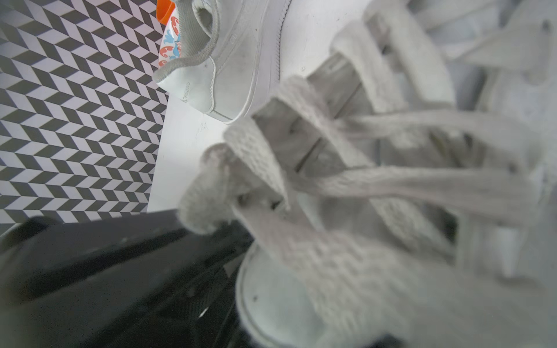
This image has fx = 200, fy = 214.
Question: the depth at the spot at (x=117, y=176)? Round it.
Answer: 48cm

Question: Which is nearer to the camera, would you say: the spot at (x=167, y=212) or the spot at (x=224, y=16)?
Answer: The spot at (x=167, y=212)

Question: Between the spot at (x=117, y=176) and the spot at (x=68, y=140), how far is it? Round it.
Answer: 11cm

